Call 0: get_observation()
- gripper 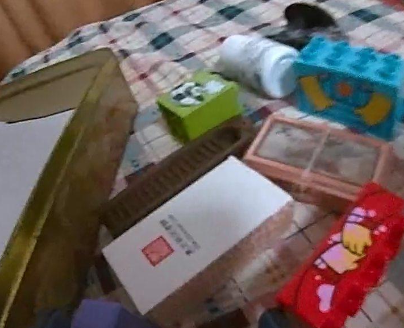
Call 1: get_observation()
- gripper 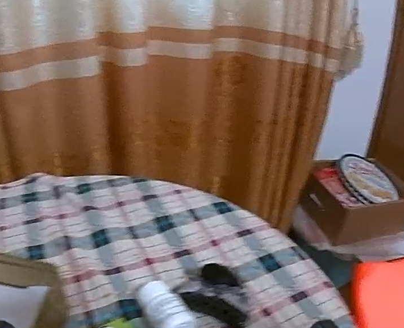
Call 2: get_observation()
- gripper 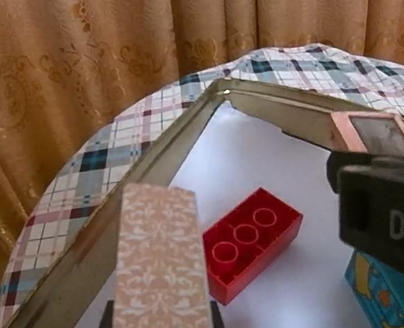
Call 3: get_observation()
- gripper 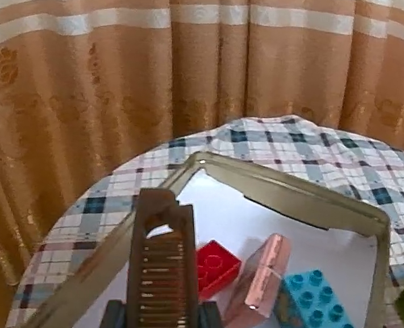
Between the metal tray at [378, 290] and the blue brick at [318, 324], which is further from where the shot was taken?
The metal tray.
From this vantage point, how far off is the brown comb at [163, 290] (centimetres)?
Approx. 11.2 cm.
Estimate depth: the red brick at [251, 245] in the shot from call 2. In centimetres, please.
Approx. 16.9 cm.
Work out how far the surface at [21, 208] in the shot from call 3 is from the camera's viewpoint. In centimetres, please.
Approx. 70.2 cm.
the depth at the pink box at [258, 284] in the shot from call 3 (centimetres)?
Approx. 21.2 cm.
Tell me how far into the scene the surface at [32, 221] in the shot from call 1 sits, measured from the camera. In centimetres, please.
Approx. 39.5 cm.
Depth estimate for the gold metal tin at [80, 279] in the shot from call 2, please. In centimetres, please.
Approx. 15.4 cm.
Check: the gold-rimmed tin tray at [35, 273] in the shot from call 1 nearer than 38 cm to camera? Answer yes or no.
Yes.
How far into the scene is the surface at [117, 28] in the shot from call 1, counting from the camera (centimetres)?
Approx. 59.9 cm.
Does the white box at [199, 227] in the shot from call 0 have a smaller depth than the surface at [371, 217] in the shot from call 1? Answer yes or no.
Yes.
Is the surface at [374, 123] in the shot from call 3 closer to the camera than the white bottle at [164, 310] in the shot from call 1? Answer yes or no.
No.
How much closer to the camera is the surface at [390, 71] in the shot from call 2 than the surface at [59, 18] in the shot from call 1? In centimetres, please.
15.6 cm.
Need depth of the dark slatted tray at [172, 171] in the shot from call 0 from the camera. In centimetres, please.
Approx. 18.8 cm.
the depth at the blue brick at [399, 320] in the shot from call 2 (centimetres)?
Approx. 12.6 cm.
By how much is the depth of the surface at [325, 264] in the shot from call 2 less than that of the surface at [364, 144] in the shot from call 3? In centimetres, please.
27.2 cm.
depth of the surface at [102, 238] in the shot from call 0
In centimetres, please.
Approx. 18.3 cm.
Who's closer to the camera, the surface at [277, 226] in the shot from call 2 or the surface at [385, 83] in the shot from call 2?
The surface at [277, 226] in the shot from call 2.
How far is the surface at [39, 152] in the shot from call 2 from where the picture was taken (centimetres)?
Approx. 66.9 cm.
